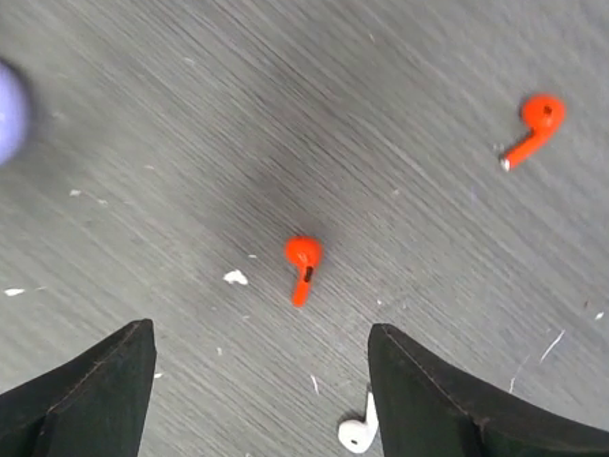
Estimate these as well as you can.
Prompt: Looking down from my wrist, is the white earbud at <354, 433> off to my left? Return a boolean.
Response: False

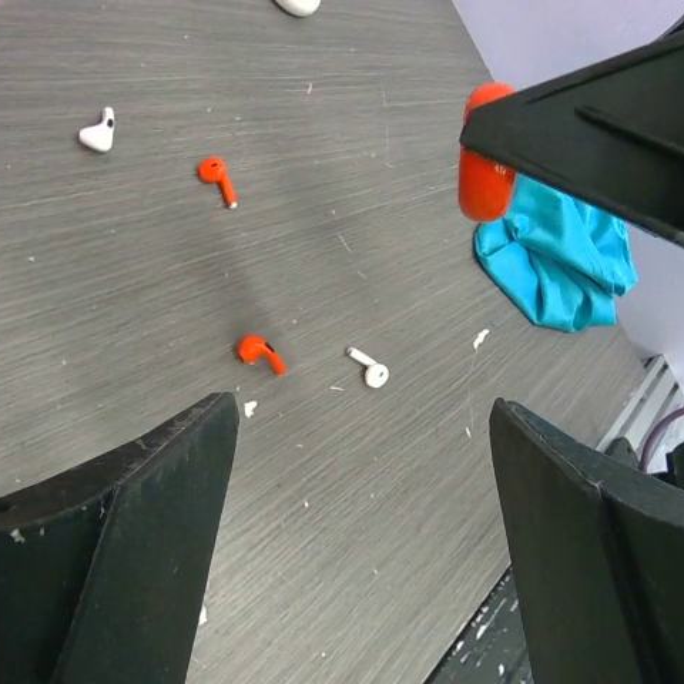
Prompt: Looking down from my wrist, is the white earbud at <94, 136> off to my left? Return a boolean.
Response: True

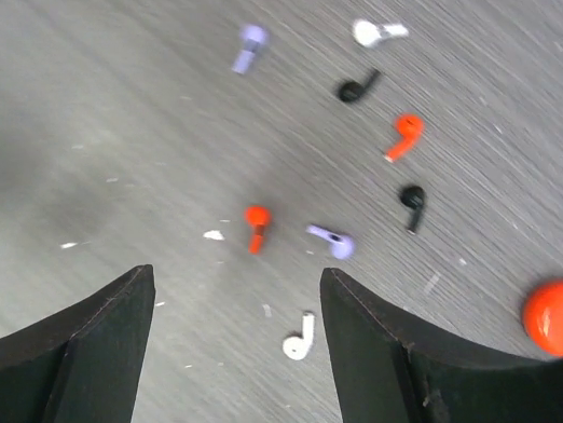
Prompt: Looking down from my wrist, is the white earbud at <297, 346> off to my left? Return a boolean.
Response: False

